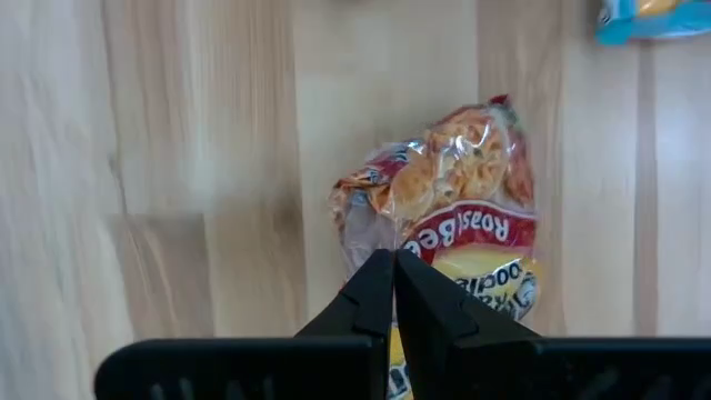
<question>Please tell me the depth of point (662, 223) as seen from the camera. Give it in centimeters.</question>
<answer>Looks like 20.0 centimeters.</answer>
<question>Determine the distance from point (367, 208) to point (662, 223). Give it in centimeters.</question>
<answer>Close to 18.3 centimeters.</answer>
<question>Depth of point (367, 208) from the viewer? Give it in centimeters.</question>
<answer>Estimated at 12.8 centimeters.</answer>
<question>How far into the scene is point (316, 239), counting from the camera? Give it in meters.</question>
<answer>I'd estimate 0.171 meters.</answer>
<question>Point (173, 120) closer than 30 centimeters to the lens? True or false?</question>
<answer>true</answer>
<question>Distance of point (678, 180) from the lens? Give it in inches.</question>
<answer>Point (678, 180) sits about 7.8 inches away.</answer>
